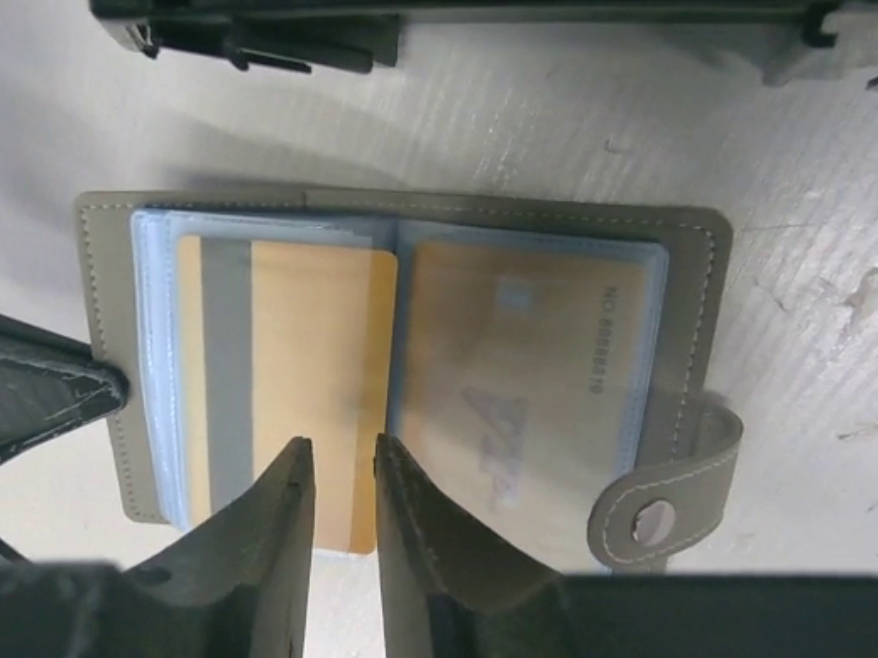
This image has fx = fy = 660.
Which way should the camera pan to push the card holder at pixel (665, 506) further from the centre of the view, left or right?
left
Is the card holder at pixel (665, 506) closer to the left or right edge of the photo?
right
